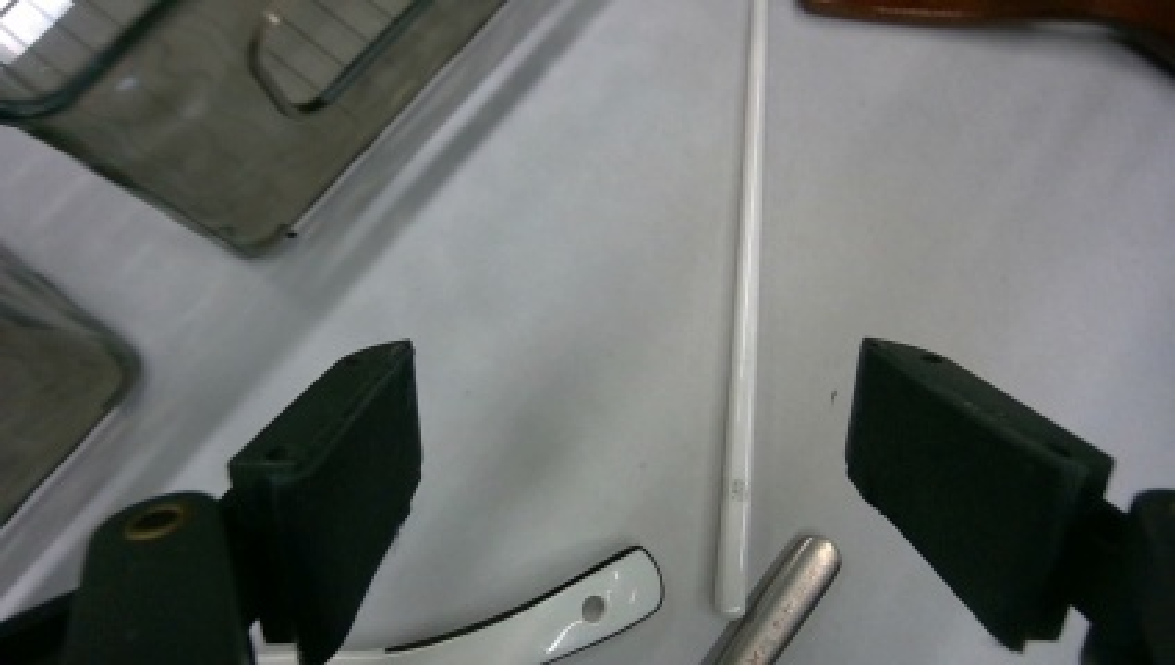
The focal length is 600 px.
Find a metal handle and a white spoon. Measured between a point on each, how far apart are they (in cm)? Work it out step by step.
Metal handle: at (774, 588), depth ≈ 15.9 cm
White spoon: at (555, 624), depth ≈ 14.4 cm
Offset in the image plane ≈ 5.7 cm
Depth offset = 15.9 - 14.4 = 1.5 cm
Distance = √(offset in the image plane² + depth offset²) = √(5.7² + 1.5²) = 5.9 cm
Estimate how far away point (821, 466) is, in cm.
16.7
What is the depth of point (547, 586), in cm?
15.6
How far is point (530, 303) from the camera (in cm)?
16.8
